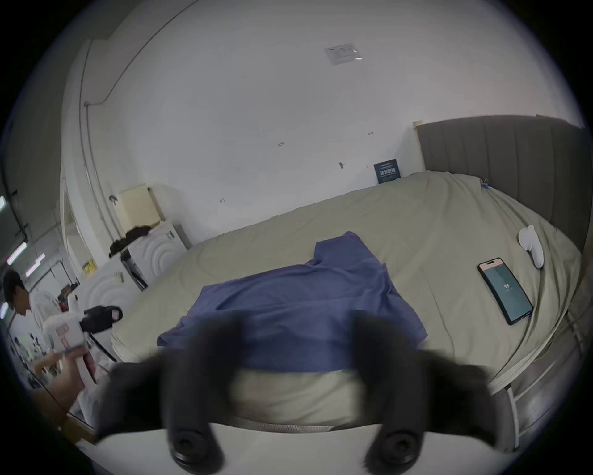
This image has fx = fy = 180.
From where the camera sits, does the spot at pixel (364,121) lie nearer than the spot at pixel (200,275)?
=> no
Which of the two, the spot at pixel (292,253) or the spot at pixel (192,158), is further from the camera?
=> I'd go with the spot at pixel (192,158).
How much distance separates the camera from the spot at pixel (315,104)? I need it in millimeters.
=> Around 951 mm.
